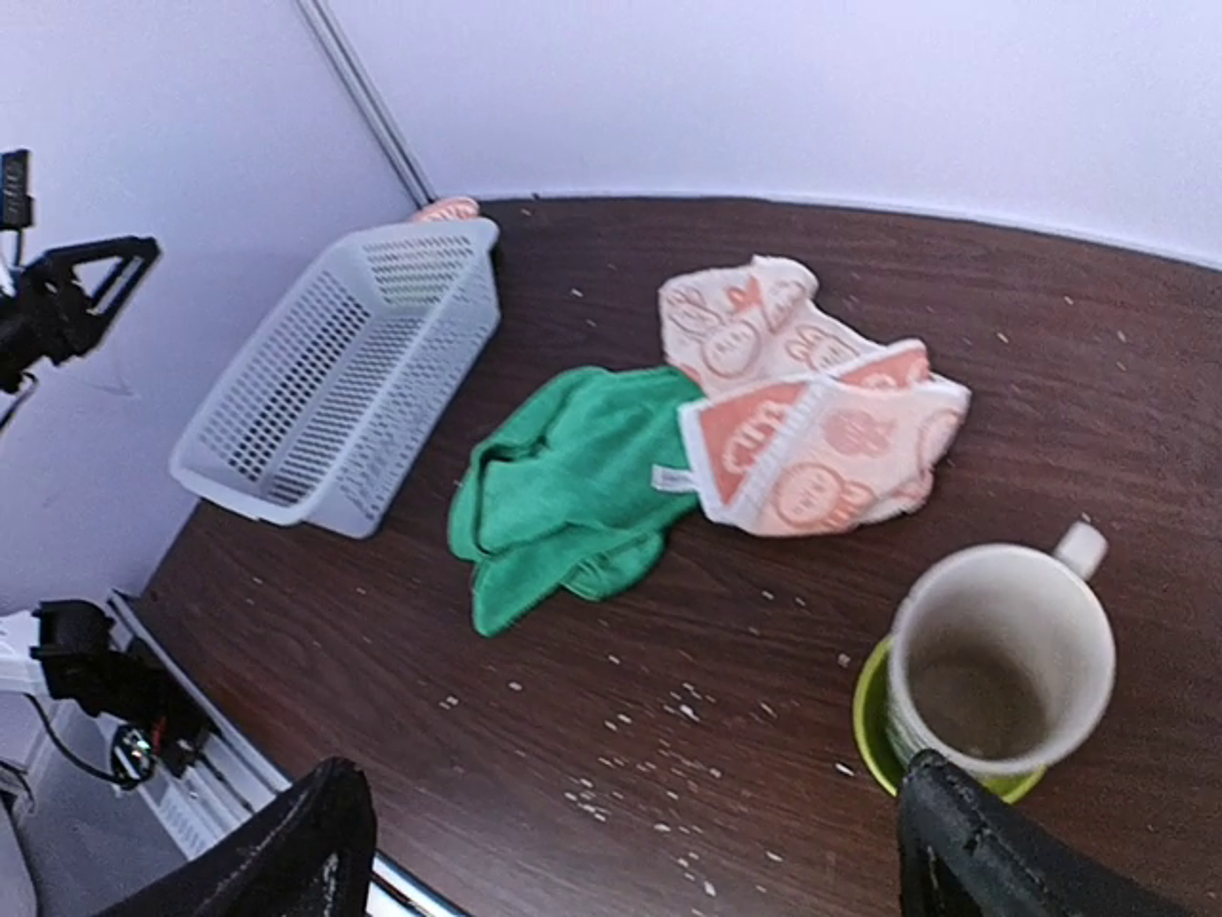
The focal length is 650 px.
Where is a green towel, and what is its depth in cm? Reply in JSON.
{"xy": [558, 507], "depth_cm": 41.9}
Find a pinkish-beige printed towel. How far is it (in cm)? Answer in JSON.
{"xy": [821, 430], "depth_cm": 43.0}
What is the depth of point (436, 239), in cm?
62.8
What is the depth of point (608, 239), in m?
0.69
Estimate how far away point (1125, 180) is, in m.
0.44
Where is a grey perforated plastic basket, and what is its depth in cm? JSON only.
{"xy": [319, 415], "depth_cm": 66.3}
